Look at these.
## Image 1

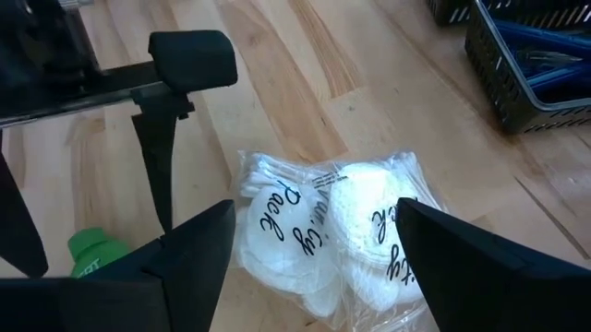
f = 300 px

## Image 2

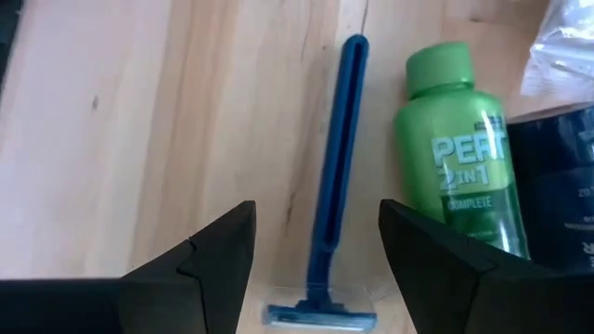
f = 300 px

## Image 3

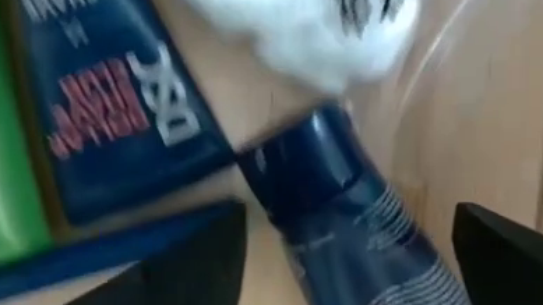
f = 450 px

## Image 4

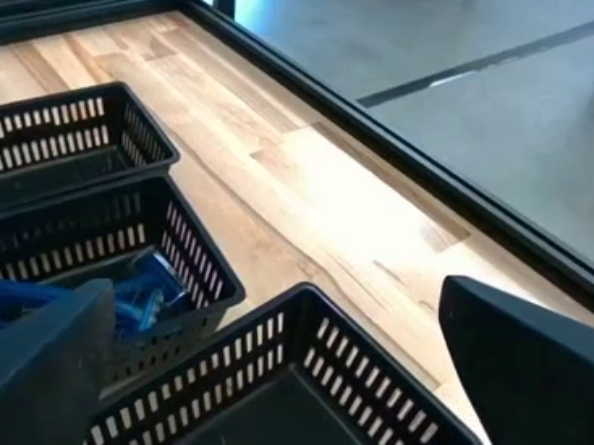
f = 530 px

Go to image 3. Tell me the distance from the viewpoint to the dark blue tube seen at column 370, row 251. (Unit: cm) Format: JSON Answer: {"estimate_cm": 9.8}
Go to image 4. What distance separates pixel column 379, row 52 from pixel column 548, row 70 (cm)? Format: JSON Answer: {"estimate_cm": 80.1}
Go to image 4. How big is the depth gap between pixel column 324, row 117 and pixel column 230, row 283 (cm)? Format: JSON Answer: {"estimate_cm": 22.5}
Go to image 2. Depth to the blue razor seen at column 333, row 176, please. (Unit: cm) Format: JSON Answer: {"estimate_cm": 11.5}
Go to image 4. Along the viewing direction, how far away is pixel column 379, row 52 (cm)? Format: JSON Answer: {"estimate_cm": 255.2}
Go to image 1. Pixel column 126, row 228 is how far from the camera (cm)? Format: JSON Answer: {"estimate_cm": 21.9}
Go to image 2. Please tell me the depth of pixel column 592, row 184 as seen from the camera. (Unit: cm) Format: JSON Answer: {"estimate_cm": 9.4}
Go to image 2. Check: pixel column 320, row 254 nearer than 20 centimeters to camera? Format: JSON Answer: {"estimate": true}
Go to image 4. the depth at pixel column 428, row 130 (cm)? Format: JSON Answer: {"estimate_cm": 210.7}
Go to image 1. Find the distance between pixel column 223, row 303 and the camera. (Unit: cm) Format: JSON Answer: {"estimate_cm": 18.7}
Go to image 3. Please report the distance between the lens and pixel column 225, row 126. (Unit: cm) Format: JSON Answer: {"estimate_cm": 12.4}
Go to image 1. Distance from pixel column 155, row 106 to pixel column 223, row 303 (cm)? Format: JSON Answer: {"estimate_cm": 12.5}
